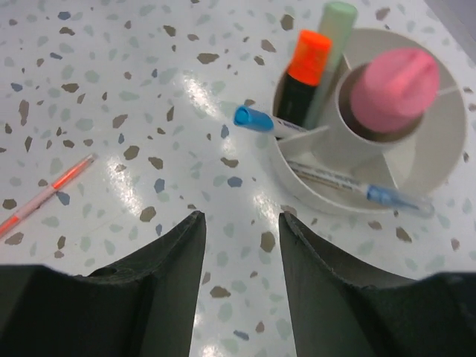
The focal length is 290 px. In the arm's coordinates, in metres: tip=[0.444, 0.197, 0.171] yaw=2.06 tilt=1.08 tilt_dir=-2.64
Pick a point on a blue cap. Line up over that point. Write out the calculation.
Blue cap: pixel (248, 118)
Spot straight below the gripper: (244, 230)
Offset right in the image ≈ 0.004 m
Offset up in the image ≈ 0.056 m
Image right, in the arm's axes = (cos(yaw), sin(yaw)) = (cos(2.06), sin(2.06)) = (-0.470, 0.883)
Image up, in the arm's axes = (-sin(yaw), cos(yaw)) = (-0.883, -0.470)
Move = offset right * image right + offset up * image up = 0.004 * (-0.470, 0.883) + 0.056 * (-0.883, -0.470) = (-0.051, -0.023) m
Goal = tip + move = (0.444, 0.197) + (-0.051, -0.023) = (0.393, 0.174) m
Distance to move = sqrt((-0.051)^2 + (-0.023)^2) = 0.056 m
Lined up already (within 0.02 m)? 0.056 >= 0.02, so no
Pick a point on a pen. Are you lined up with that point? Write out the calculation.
Pen: pixel (33, 204)
Spot straight below the gripper: (244, 230)
Offset right in the image ≈ -0.227 m
Offset up in the image ≈ 0.025 m
Image right, in the arm's axes = (cos(yaw), sin(yaw)) = (cos(2.06), sin(2.06)) = (-0.470, 0.883)
Image up, in the arm's axes = (-sin(yaw), cos(yaw)) = (-0.883, -0.470)
Move = offset right * image right + offset up * image up = -0.227 * (-0.470, 0.883) + 0.025 * (-0.883, -0.470) = (0.085, -0.212) m
Goal = tip + move = (0.444, 0.197) + (0.085, -0.212) = (0.529, -0.015) m
Distance to move = sqrt(0.085^2 + (-0.212)^2) = 0.228 m
Lined up (within 0.02 m)? 0.228 >= 0.02, so no
